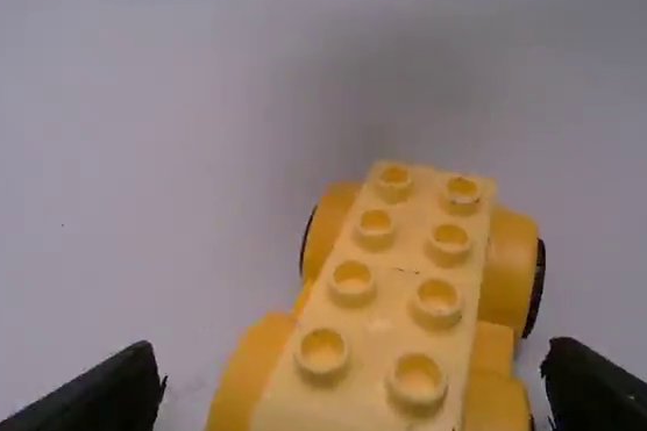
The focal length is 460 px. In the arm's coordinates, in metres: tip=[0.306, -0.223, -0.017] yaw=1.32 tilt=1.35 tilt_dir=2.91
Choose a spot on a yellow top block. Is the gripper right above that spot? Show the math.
Yellow top block: at (362, 396)
Where the gripper would land: (353, 365)
Gap right in the picture ≈ 0.002 m
Gap up in the picture ≈ -0.016 m
Picture right, in the arm's axes = (cos(yaw), sin(yaw)) = (cos(1.32), sin(1.32)) = (0.248, 0.969)
Picture up, in the arm's axes = (-sin(yaw), cos(yaw)) = (-0.969, 0.248)
Move = gap right × picture right + gap up × picture up = 0.002 × (0.248, 0.969) + (-0.016) × (-0.969, 0.248) = (0.016, -0.002) m
Goal = tip + move = (0.306, -0.223) + (0.016, -0.002) = (0.322, -0.225) m
Length of the move = √(0.016² + (-0.002)²) = 0.016 m
Lined up (within 0.02 m)? 0.016 < 0.02, so yes
